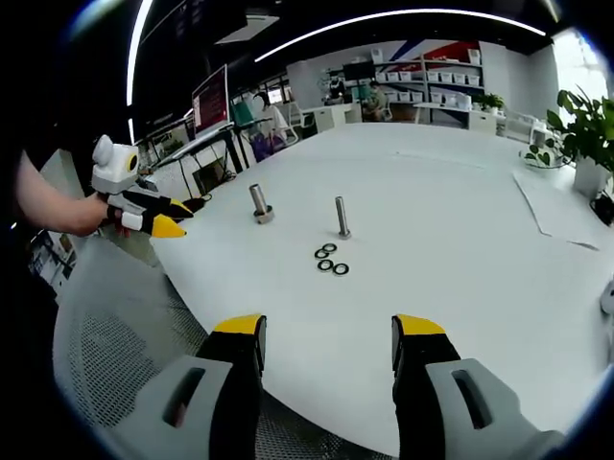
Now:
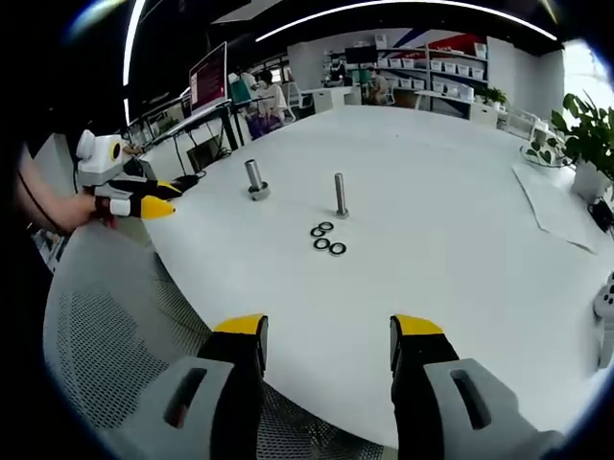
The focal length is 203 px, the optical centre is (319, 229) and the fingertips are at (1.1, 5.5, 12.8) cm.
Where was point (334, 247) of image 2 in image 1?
[337, 268]
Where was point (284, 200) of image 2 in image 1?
[288, 223]
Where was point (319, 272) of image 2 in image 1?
[323, 292]
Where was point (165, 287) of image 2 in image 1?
[175, 307]
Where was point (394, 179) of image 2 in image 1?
[395, 197]
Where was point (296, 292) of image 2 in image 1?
[301, 311]
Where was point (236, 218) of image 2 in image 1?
[242, 242]
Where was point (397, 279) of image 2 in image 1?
[399, 295]
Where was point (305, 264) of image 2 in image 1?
[308, 284]
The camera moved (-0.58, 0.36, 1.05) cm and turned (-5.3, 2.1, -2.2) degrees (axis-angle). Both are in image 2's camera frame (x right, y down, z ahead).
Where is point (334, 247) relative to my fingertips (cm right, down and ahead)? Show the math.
Same point in image 1: (337, 268)
Lens distortion: small
Corrected for the turn = (337, 268) rotated by (5.3, -2.1, 2.2) degrees = (328, 249)
Shift in x = 328 - 334 = -6 px, too small to triangulate
Estimated depth ~ 22.8 cm
Right of the camera = (x - centre x) * depth / focal length = (334 - 319) * 22.8 / 203 = 1.7 cm
Down from the camera = (y - centre y) * depth / focal length = (247 - 229) * 22.8 / 203 = 2.0 cm
From the fingertips = (right, down, depth) - fingertips = (1.7, 2.0, 22.8) - (1.1, 5.5, 12.8) = (0.6, -3.5, 10.0) cm
If I closed now, would that point be between the fingertips? no
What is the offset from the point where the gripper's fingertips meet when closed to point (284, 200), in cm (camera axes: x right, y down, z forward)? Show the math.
Same point in image 1: (288, 223)
Lens distortion: small
Corrected for the turn = (288, 223) rotated by (5.3, -2.1, 2.2) degrees = (281, 203)
Shift in x = 281 - 284 = -3 px, too small to triangulate
Estimated depth ~ 31.8 cm
Right of the camera = (x - centre x) * depth / focal length = (284 - 319) * 31.8 / 203 = -5.5 cm
Down from the camera = (y - centre y) * depth / focal length = (200 - 229) * 31.8 / 203 = -4.5 cm
From the fingertips = (right, down, depth) - fingertips = (-5.5, -4.5, 31.8) - (1.1, 5.5, 12.8) = (-6.6, -10.0, 19.0) cm
If I closed now, would that point be between the fingertips? no
